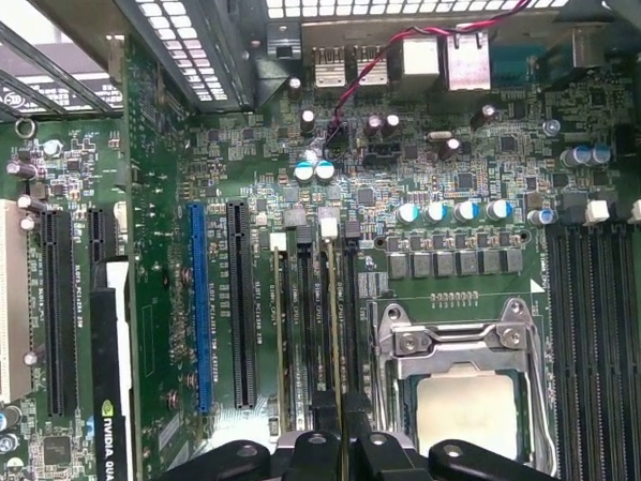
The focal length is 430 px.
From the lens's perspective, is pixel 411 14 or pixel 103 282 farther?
pixel 411 14

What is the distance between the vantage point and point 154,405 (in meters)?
0.129

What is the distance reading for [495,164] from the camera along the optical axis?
0.646 ft

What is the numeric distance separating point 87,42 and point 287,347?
0.441 ft

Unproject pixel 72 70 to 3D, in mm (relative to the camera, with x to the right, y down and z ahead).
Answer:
(-88, -61, 149)

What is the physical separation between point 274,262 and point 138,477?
8.3 cm

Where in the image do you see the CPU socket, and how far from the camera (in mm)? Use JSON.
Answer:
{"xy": [459, 380], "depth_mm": 186}

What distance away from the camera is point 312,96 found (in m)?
0.194

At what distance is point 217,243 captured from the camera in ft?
0.629

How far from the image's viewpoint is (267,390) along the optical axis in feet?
0.620

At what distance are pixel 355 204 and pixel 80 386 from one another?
5.87 inches

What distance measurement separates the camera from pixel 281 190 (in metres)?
0.194

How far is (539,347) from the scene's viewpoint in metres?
0.193

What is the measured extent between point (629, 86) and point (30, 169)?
0.279 meters

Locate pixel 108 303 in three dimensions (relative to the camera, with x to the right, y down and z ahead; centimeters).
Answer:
(-6.1, 1.8, 12.1)

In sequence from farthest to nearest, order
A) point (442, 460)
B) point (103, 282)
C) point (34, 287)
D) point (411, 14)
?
point (34, 287) > point (411, 14) > point (103, 282) > point (442, 460)

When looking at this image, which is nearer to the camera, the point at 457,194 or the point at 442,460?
the point at 442,460

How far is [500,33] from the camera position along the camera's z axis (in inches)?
6.89
